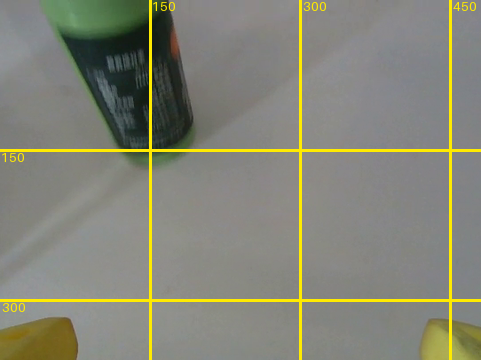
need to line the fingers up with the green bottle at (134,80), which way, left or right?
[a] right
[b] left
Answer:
[b]
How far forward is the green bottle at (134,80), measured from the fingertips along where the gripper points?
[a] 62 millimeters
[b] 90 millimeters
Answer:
[b]
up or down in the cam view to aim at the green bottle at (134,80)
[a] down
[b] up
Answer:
[b]
